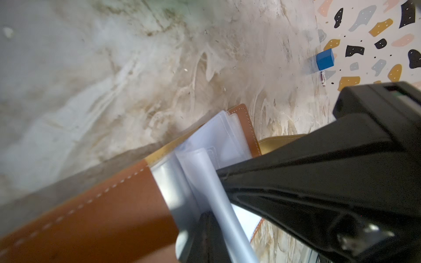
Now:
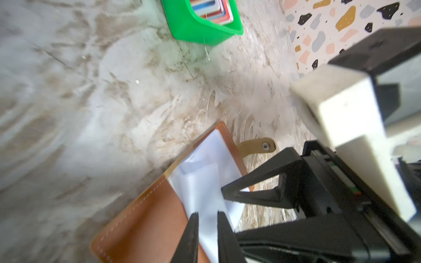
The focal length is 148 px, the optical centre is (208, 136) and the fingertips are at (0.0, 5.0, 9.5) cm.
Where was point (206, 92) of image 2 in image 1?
[190, 57]
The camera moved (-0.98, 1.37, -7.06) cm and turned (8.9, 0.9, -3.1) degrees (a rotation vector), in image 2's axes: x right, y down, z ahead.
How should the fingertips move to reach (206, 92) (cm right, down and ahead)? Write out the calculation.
Same point in image 1: (190, 57)
Lens distortion: small
Corrected for the turn = (190, 57) rotated by (-8.9, -0.9, 3.1) degrees = (192, 84)
Disparity in x = 192 − 206 = -14 px
Pixels from centre = 192 − 208 = -16 px
Depth = (focal length × move right − pixels from centre × move ahead) ÷ disparity = (148 × (-0.98) − (-16) × (-7.06)) ÷ (-14) = (-145.04 − 112.96) ÷ (-14) = -258 ÷ (-14) = 18.4 cm
Right of the camera ≈ -0.2 cm
Down from the camera ≈ -5.1 cm
Offset = (right, down, depth) − fingertips = (-0.2, -5.1, 18.4) − (0.0, 5.0, 9.5) = (-0.2, -10.1, 8.9) cm
Is that point where the fingertips would close? no
